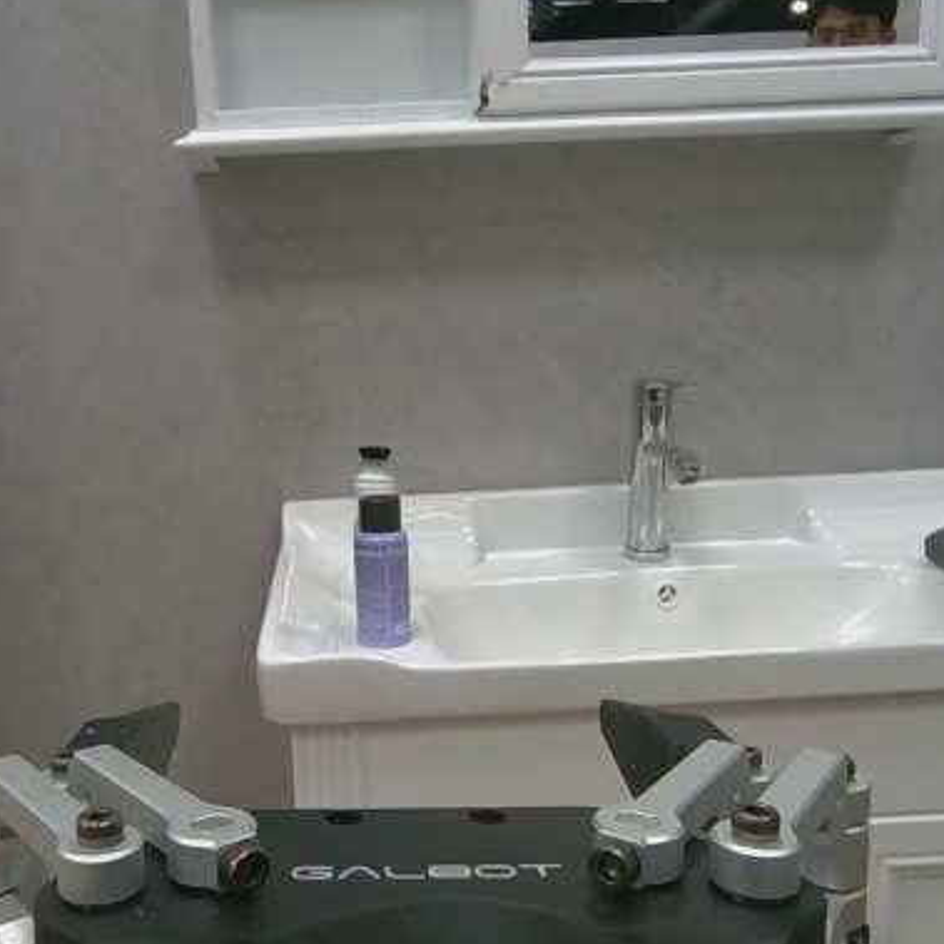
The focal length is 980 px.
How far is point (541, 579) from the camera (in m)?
1.014
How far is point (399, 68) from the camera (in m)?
1.041
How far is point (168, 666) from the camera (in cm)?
114.9
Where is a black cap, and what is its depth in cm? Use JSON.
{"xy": [379, 509], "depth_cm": 77.6}
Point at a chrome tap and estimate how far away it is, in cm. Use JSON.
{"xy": [663, 459], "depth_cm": 103.4}
